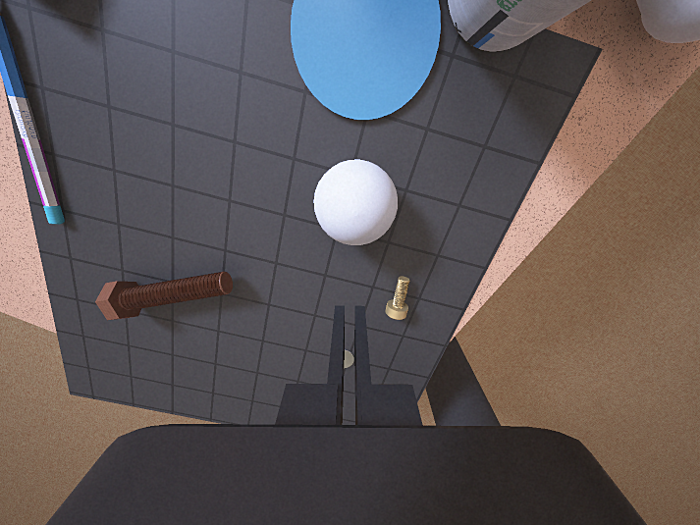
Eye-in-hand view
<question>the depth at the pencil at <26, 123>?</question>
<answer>Roughly 18.9 cm</answer>
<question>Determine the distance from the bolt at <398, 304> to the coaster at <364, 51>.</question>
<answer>Roughly 18.3 cm</answer>
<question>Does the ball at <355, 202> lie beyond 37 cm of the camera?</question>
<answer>Nope</answer>
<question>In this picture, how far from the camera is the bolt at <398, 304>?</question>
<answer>Roughly 23.3 cm</answer>
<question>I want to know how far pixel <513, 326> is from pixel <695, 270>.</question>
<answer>Roughly 59.6 cm</answer>
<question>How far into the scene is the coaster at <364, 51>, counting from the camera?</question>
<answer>Roughly 17.2 cm</answer>
